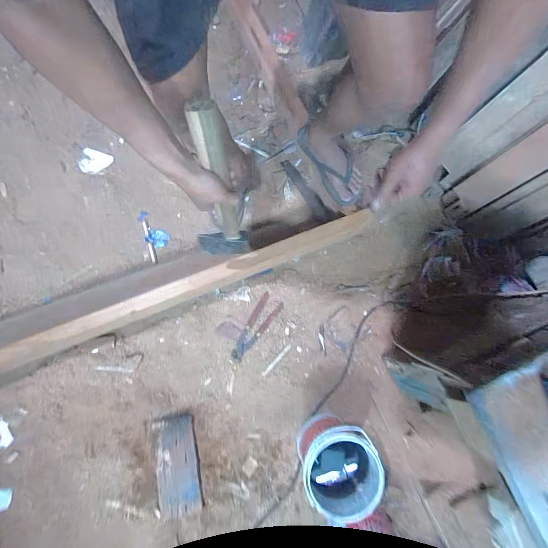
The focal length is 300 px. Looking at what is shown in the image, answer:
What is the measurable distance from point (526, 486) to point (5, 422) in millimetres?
1241

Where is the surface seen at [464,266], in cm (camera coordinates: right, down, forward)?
(64.1, -2.5, 99.8)

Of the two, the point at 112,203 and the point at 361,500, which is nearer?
the point at 361,500

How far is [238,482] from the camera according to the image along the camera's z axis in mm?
865

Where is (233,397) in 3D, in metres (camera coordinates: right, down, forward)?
(-0.123, 0.375, 0.903)

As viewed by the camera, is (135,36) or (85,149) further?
(85,149)

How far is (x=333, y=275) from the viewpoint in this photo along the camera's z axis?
3.273 feet

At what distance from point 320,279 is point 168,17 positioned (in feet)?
2.447

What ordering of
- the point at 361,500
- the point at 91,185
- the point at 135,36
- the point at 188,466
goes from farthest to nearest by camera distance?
the point at 91,185, the point at 188,466, the point at 361,500, the point at 135,36

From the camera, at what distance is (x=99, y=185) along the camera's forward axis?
3.445 feet

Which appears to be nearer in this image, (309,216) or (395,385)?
(395,385)

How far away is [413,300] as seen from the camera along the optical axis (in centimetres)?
97.6

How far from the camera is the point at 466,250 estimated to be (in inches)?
39.51

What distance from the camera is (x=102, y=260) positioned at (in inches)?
38.55

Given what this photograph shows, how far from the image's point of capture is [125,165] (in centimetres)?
107.4

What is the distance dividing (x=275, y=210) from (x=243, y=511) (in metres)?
0.929

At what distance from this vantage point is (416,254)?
1020 millimetres

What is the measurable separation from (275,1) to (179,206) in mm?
1008

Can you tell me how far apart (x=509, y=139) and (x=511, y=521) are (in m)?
0.936

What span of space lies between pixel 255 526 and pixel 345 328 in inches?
24.69

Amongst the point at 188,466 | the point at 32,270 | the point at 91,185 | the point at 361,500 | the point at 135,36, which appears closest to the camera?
the point at 135,36

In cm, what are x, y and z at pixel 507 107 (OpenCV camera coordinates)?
(65.3, -46.5, 83.0)

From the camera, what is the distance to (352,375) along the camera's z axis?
3.016 ft
